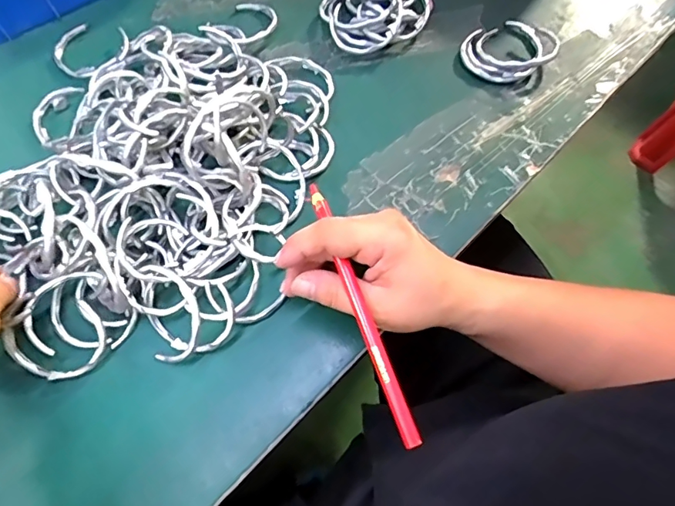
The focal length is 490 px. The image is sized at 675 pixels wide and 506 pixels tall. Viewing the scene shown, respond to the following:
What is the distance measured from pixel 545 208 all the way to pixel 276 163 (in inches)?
39.88

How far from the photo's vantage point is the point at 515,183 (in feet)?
1.27

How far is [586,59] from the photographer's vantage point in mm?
445

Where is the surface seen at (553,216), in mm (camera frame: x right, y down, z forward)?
(540, -91, 1226)

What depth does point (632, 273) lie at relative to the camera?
120.9 centimetres

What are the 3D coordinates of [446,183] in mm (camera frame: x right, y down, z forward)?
(86, -55, 385)

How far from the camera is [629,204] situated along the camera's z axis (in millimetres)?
1237

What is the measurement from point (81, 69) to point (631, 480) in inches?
18.84

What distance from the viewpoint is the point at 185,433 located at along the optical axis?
317mm

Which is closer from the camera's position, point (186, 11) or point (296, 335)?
point (296, 335)

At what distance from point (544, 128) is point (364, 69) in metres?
0.16

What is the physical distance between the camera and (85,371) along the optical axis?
1.052 ft

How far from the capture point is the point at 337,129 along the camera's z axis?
0.40 m

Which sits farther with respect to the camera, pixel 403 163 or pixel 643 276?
pixel 643 276

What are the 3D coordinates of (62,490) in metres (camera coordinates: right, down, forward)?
(-0.176, 0.152, 0.314)

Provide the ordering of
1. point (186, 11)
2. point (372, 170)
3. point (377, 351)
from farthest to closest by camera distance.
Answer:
point (186, 11) > point (372, 170) > point (377, 351)

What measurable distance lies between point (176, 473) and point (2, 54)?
15.42 inches

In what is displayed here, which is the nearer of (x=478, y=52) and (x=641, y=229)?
(x=478, y=52)

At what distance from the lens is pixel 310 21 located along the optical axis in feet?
1.47

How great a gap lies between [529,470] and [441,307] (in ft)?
0.34

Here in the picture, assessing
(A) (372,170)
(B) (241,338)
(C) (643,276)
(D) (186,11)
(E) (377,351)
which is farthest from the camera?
(C) (643,276)

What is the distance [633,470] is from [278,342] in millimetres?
217

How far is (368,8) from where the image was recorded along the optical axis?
43.5 cm
